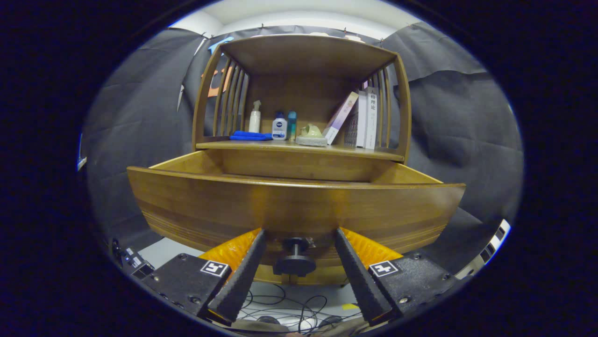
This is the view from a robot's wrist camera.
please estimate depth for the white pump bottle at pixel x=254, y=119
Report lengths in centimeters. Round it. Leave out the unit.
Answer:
58
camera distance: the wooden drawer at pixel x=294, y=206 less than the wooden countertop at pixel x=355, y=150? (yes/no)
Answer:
Yes
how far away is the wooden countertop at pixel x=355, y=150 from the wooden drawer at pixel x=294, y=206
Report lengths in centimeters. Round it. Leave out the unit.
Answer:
27
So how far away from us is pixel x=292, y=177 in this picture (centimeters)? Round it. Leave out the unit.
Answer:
44
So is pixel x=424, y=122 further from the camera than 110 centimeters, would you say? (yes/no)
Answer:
No
